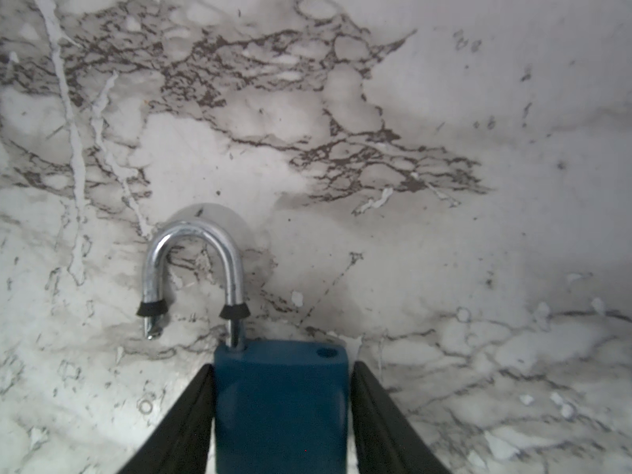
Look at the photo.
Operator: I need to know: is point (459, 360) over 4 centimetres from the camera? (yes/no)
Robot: Yes.
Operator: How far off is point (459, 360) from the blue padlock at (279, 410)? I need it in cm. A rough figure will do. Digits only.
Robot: 7
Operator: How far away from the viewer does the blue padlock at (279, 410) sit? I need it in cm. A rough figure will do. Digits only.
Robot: 8
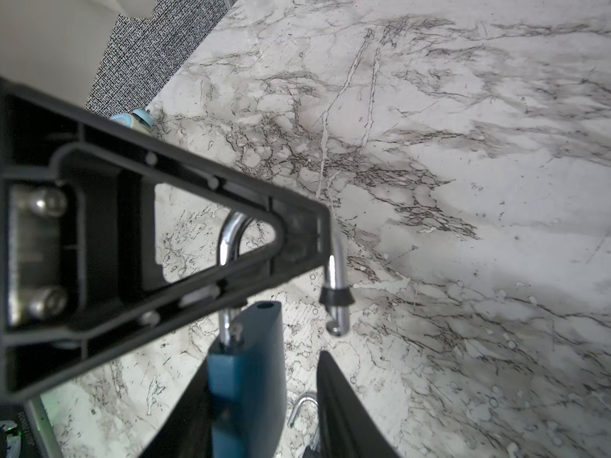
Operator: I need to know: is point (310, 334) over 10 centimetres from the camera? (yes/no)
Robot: Yes.
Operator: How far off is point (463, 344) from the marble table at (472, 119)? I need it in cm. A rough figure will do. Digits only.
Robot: 21
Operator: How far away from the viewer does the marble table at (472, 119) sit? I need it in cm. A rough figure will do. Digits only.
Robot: 29
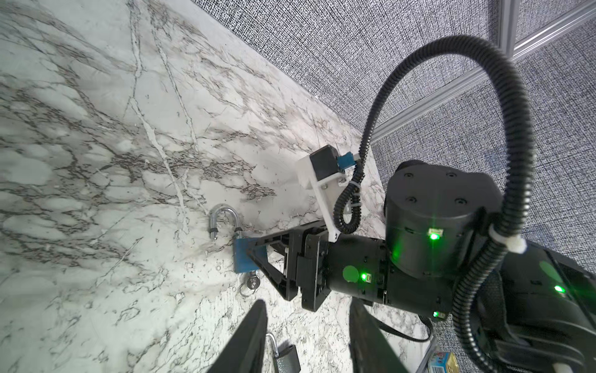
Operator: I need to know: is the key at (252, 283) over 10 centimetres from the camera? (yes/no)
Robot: Yes.
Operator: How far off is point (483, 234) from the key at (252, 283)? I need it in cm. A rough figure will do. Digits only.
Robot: 24
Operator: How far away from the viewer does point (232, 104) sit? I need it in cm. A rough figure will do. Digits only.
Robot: 35
